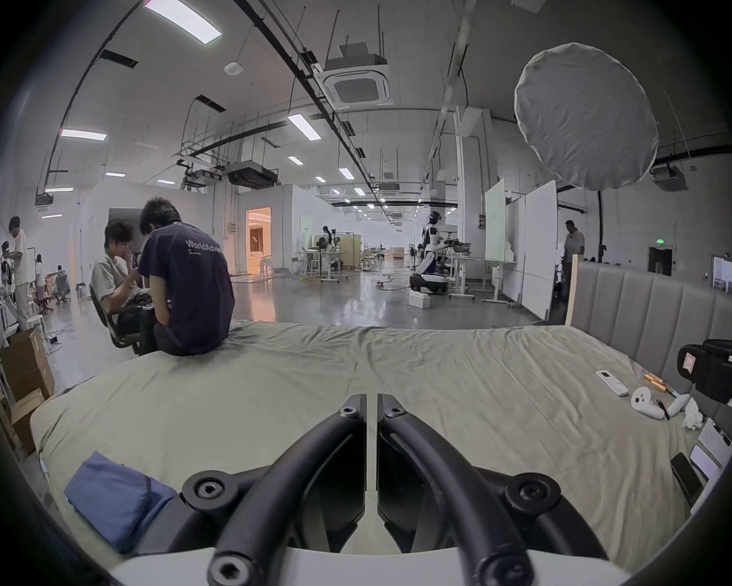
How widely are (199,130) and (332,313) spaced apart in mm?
7053

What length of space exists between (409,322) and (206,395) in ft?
7.798

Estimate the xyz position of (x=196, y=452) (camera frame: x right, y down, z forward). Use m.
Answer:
(-0.321, 0.297, 0.279)

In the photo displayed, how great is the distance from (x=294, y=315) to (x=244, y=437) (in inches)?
110.72

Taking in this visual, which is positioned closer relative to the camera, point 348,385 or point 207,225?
point 348,385

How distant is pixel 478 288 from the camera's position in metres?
4.642

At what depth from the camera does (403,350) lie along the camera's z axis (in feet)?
2.556

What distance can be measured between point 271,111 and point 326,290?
15.215 feet

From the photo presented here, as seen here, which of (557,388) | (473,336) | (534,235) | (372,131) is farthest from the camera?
(372,131)

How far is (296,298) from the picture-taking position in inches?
158.87

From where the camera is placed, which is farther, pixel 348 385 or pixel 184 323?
pixel 184 323

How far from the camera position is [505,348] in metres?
0.744

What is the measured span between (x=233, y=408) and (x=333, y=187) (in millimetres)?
8246

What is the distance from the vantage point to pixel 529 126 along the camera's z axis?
2.583ft

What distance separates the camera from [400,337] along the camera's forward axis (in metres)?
0.898

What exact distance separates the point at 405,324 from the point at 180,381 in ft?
7.602

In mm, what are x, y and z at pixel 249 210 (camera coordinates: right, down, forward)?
(-3939, -2788, 6816)

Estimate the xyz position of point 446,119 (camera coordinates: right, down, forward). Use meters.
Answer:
(2.273, -4.974, 5.054)

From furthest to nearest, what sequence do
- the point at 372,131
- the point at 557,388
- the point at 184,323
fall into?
the point at 372,131, the point at 184,323, the point at 557,388

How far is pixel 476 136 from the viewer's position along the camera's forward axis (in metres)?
4.879

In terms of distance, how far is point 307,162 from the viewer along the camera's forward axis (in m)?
7.000

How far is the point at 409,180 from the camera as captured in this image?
24.166ft
